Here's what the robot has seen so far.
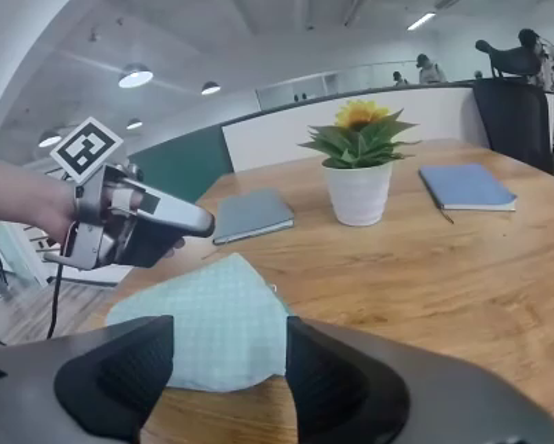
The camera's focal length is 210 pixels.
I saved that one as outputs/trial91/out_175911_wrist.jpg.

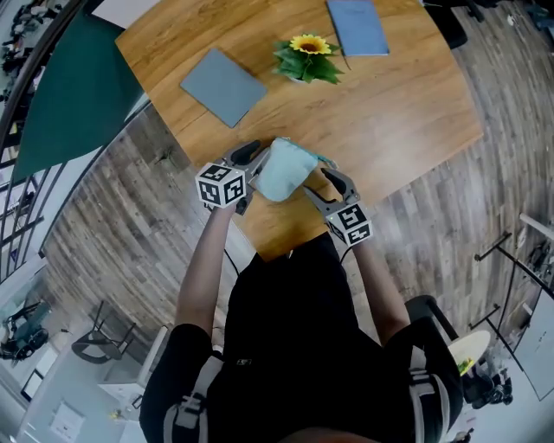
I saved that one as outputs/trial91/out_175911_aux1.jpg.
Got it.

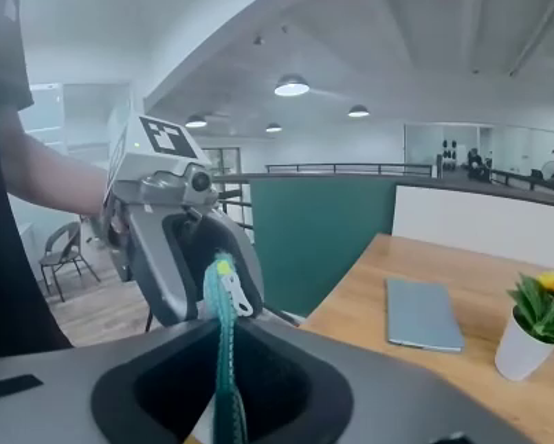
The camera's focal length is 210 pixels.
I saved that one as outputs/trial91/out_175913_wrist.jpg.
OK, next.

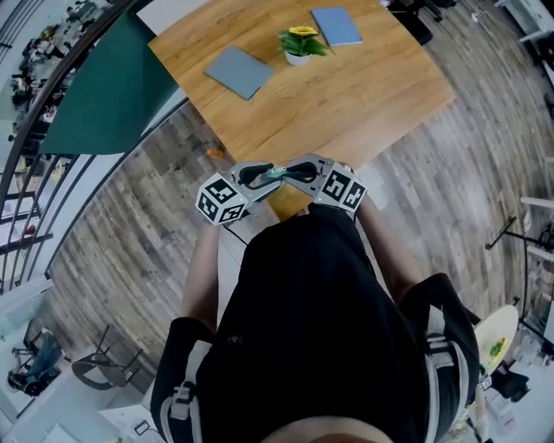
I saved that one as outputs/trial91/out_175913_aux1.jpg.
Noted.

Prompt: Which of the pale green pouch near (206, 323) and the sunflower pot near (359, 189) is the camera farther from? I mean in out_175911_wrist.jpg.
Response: the sunflower pot

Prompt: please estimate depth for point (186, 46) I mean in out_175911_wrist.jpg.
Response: roughly 301 cm

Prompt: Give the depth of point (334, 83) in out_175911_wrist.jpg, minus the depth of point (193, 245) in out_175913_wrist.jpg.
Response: 452 cm

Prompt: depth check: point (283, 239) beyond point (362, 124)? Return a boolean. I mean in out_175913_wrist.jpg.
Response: false

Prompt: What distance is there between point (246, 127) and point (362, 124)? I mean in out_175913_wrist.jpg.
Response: roughly 295 cm

